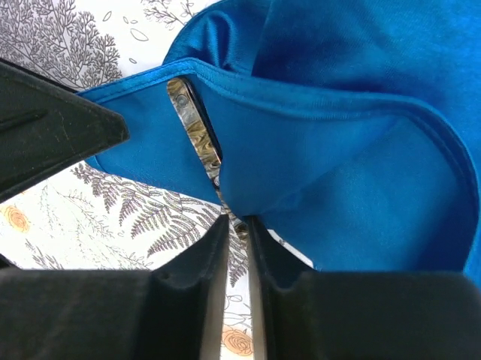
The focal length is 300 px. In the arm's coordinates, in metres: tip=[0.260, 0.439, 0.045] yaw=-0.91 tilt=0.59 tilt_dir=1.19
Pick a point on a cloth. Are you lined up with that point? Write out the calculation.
Cloth: at (343, 106)
Going straight down, the gripper lands at: (244, 212)
Gap right in the image: about 0.044 m
Gap up in the image: about 0.058 m
Image right, in the arm's axes = (cos(yaw), sin(yaw)) = (cos(-0.91), sin(-0.91)) = (0.614, -0.790)
Image up, in the arm's axes = (-sin(yaw), cos(yaw)) = (0.790, 0.614)
Move = gap right * image right + gap up * image up = 0.044 * (0.614, -0.790) + 0.058 * (0.790, 0.614) = (0.073, 0.001) m
Goal = tip + move = (0.260, 0.439) + (0.073, 0.001) = (0.333, 0.440) m
Length of the move = sqrt(0.073^2 + 0.001^2) = 0.073 m
Lined up (within 0.02 m)? 0.073 >= 0.02, so no
